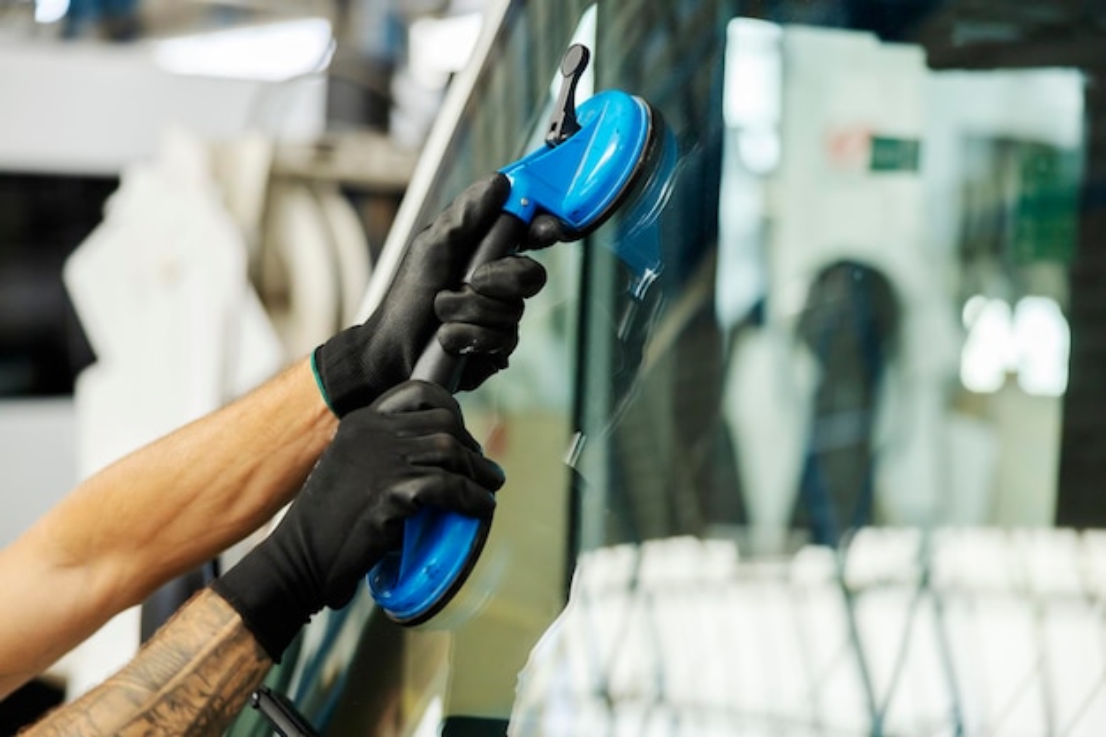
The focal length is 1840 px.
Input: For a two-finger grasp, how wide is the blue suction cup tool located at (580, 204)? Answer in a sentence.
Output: The blue suction cup tool located at (580, 204) has a width of 10.8 cm.
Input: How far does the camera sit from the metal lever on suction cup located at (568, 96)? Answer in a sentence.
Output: The camera sees the metal lever on suction cup located at (568, 96) at a depth of 114.6 cm.
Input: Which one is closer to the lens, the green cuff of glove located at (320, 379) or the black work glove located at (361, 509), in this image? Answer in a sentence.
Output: Between the green cuff of glove located at (320, 379) and the black work glove located at (361, 509), the one closer to the camera is the black work glove.
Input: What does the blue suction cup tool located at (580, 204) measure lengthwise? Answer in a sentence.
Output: The overall length of the blue suction cup tool located at (580, 204) works out to 35.3 cm.
